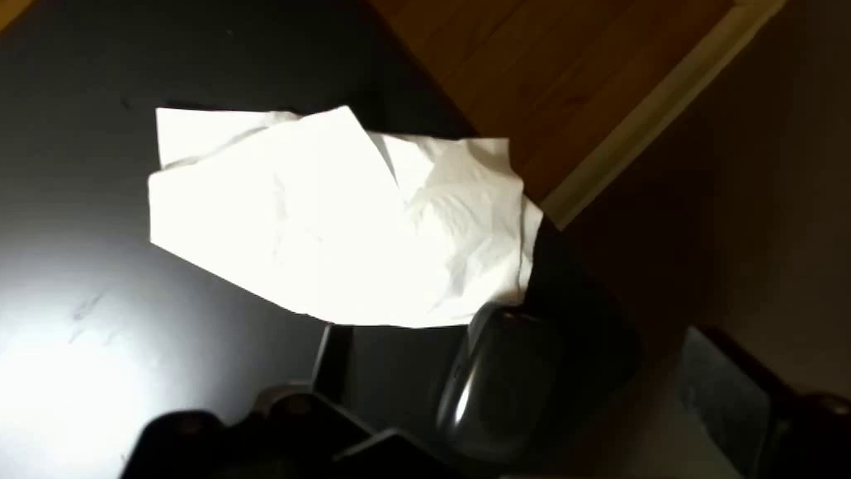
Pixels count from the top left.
Find the true width of the white tissue. Use cm. No need to be exact.
Around 11 cm
How long is the white tissue physically? Use cm. No need to be exact.
Around 21 cm
From this vantage point, how far off is the white tissue? Use cm. No need to be exact.
Around 32 cm
